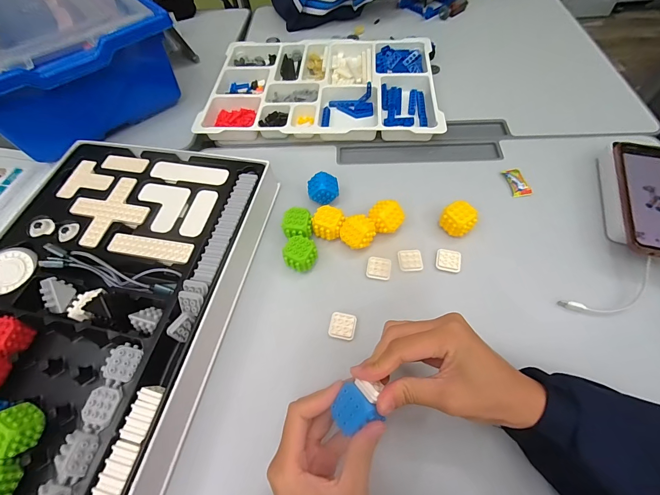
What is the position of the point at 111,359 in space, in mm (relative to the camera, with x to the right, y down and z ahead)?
(-206, 105, 300)

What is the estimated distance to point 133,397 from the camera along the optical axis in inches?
11.12

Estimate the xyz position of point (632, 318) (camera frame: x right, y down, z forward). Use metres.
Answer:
(0.319, 0.075, 0.335)

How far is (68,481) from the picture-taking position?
263mm

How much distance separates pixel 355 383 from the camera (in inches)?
10.10

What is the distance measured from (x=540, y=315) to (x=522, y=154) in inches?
9.59

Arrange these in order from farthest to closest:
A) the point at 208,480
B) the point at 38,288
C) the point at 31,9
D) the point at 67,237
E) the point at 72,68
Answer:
the point at 31,9 → the point at 72,68 → the point at 67,237 → the point at 38,288 → the point at 208,480

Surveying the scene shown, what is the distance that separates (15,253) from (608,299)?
0.674 metres

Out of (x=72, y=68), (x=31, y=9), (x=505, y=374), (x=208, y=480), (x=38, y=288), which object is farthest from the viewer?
(x=31, y=9)

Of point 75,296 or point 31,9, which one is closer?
point 75,296

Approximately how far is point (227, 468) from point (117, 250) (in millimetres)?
263

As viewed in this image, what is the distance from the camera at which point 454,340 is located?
0.771 ft

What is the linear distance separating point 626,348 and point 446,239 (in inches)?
8.24

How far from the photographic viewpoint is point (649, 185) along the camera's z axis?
14.72 inches

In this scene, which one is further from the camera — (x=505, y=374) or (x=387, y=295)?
(x=387, y=295)

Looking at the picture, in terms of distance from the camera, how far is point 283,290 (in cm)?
37.9

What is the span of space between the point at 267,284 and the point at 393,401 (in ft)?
0.660

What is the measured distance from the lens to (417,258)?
15.08 inches

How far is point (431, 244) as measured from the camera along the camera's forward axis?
39.6 cm

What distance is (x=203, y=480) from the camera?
0.950 ft

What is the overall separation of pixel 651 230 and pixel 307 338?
0.391 meters

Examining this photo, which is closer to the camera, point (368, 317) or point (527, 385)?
point (527, 385)

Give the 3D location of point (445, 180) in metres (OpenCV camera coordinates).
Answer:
(0.164, -0.095, 0.452)
